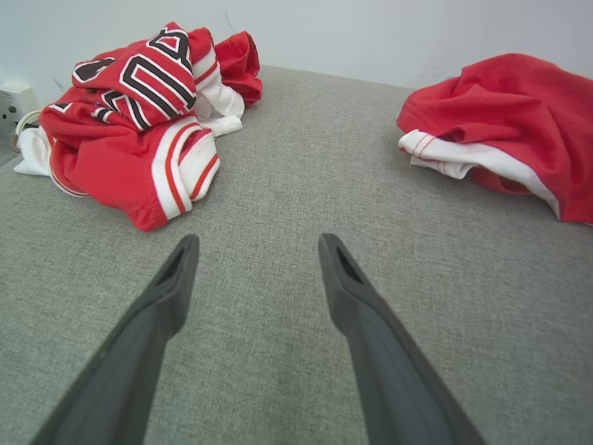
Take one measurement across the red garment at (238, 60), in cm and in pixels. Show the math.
Real size: about 6.1 cm
Edges: (232, 36), (249, 106)
Size in the image = sqrt((249 - 232)^2 + (106 - 36)^2) = 72 px
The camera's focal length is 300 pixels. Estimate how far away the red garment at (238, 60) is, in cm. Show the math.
Depth = focal length * real size / size in the image = 300 * 6.1 / 72 = 25.4 cm
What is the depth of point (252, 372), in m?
0.14
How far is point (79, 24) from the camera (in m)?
0.59
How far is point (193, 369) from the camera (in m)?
0.14
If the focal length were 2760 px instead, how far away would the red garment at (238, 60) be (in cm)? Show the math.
Depth = focal length * real size / size in the image = 2760 * 6.1 / 72 = 233.8 cm
